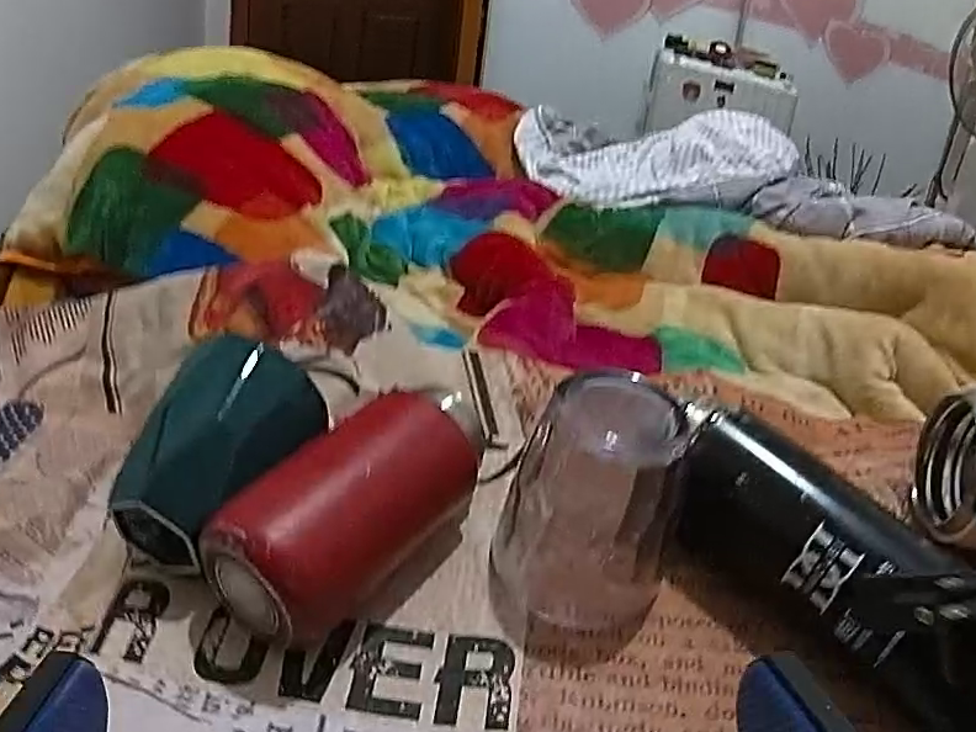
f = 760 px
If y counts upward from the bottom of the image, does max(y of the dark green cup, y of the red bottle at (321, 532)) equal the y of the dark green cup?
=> yes
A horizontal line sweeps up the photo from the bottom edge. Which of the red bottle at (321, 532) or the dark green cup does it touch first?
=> the red bottle
